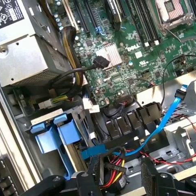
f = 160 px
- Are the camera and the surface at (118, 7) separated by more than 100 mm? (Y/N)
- Y
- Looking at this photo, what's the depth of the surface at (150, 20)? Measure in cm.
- 32.5 cm
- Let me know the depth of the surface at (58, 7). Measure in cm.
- 33.2 cm
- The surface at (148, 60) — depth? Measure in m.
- 0.337 m
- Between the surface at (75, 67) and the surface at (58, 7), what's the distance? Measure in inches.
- 6.1 in
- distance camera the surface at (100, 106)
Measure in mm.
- 347 mm
